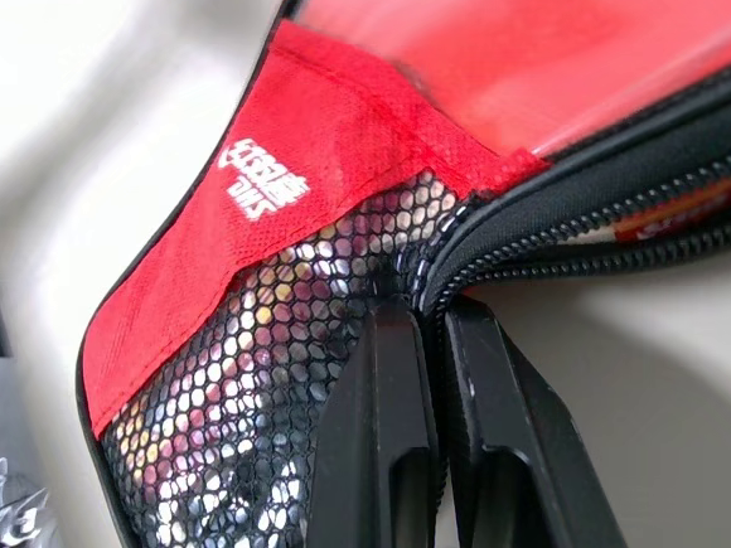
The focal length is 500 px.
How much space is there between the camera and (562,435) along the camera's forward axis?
0.062 meters

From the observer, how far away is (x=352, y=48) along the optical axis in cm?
12.5

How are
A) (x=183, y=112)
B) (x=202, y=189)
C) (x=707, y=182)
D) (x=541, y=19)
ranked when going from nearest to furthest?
(x=707, y=182)
(x=541, y=19)
(x=202, y=189)
(x=183, y=112)

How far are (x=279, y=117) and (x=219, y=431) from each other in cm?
7.8

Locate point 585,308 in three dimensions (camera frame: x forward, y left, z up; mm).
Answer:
(97, -44, -7)

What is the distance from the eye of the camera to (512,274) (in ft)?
0.286

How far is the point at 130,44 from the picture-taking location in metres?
0.252

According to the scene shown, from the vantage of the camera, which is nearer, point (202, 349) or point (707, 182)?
point (707, 182)

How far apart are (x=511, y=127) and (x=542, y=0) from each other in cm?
2.8

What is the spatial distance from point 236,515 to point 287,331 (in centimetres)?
3.8

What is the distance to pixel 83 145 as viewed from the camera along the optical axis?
24.5 centimetres

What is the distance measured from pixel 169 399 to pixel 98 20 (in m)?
0.253

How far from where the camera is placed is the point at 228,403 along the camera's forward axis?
10.8 cm

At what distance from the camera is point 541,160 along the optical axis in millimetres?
73

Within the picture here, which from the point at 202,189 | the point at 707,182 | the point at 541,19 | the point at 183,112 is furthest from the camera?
the point at 183,112

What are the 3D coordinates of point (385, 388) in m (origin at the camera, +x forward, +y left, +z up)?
(0.067, -0.003, -0.016)

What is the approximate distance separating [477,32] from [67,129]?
236mm

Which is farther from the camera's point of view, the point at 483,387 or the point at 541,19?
the point at 541,19

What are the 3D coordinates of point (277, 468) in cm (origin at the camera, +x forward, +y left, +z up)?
(9.8, 1.7, -3.8)

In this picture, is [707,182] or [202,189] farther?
[202,189]

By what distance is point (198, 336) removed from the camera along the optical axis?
0.117 metres

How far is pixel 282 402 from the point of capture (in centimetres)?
10.1
